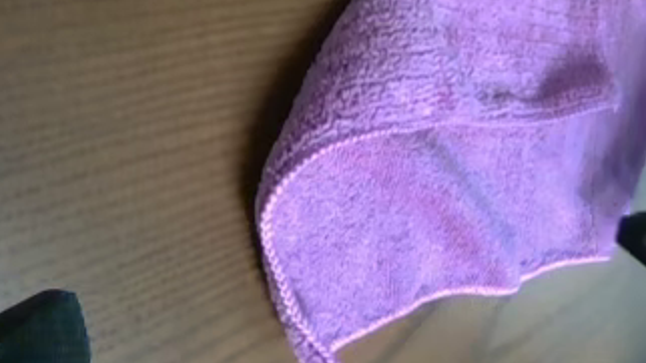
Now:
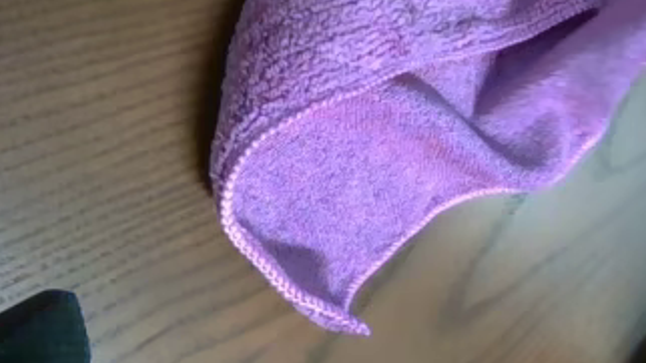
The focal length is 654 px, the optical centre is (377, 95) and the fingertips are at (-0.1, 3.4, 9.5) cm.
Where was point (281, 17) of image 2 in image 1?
[360, 51]
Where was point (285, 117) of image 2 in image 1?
[351, 135]
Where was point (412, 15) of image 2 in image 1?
[462, 77]
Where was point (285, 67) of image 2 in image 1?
[359, 93]
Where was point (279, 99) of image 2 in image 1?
[349, 119]
